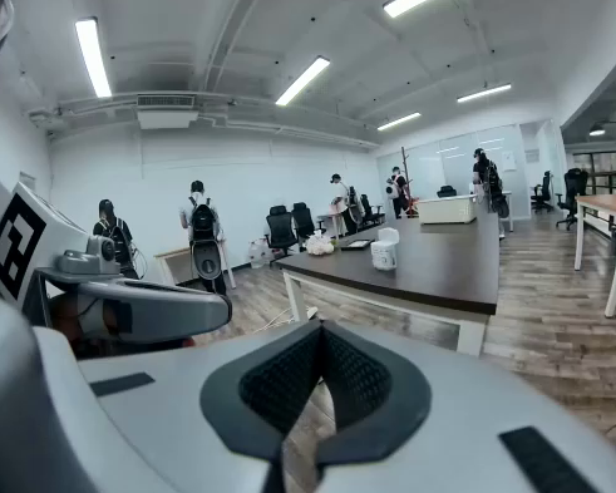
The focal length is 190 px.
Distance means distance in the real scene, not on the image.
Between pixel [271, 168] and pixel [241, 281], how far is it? Around 8.5ft.
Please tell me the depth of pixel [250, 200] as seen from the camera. Around 12.9ft.
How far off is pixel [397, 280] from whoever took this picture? Around 1.5ft.
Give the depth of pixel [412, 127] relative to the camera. Around 14.7ft.
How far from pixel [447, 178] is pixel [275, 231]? Around 15.1ft.
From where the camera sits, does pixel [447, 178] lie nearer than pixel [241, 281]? No.
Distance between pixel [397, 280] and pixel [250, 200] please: Around 12.9ft.
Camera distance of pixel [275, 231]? Around 12.7ft.
